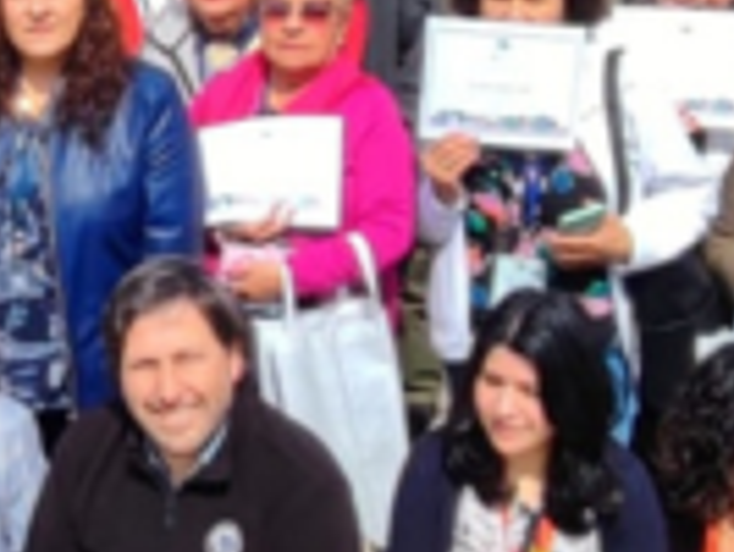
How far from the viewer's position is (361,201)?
5500mm

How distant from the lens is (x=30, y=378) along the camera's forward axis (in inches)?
205

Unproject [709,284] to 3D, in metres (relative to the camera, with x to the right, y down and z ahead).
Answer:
(0.92, 0.03, 5.75)

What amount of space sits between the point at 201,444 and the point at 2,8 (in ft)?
4.30

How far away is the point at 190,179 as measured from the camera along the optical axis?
204 inches

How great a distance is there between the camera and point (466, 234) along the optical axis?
18.5 ft

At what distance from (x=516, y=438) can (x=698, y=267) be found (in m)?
1.41

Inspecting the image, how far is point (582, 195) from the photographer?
18.3 feet

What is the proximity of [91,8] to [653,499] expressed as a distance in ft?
6.05

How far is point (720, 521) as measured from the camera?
188 inches

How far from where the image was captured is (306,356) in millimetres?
5380

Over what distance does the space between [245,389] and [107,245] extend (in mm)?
718

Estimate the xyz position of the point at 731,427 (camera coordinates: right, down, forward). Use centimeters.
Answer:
(79, 34, 461)

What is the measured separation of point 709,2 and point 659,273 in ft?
2.76

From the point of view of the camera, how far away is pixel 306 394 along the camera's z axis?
5.39 metres

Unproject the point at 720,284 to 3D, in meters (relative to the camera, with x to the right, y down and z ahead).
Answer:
(0.93, 0.03, 5.63)

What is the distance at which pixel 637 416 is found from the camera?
5.82 metres
